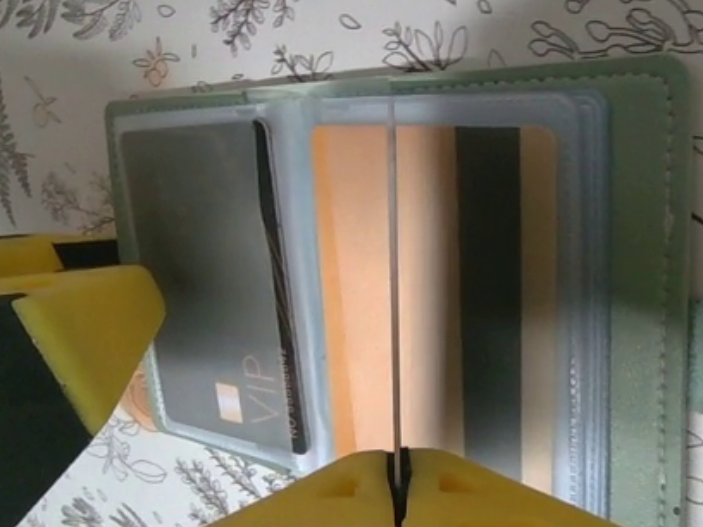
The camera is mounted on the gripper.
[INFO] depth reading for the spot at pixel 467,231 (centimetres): 12.9
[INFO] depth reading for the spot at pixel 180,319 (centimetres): 19.2
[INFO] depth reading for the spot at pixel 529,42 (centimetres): 12.1
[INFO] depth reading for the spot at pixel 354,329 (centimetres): 15.3
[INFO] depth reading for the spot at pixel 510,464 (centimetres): 13.7
